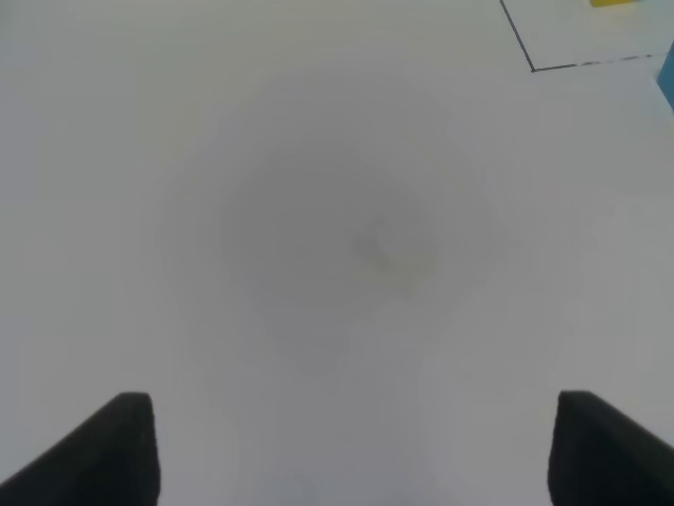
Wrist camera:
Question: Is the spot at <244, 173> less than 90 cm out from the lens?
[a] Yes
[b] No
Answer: a

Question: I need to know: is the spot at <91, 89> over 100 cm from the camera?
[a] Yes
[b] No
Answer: b

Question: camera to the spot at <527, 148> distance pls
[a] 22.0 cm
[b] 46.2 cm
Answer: b

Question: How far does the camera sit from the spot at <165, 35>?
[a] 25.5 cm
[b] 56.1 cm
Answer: b

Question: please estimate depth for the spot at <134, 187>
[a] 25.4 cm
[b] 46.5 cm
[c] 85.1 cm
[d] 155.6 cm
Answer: b

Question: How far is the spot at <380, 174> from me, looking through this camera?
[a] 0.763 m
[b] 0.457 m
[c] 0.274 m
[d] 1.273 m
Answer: b

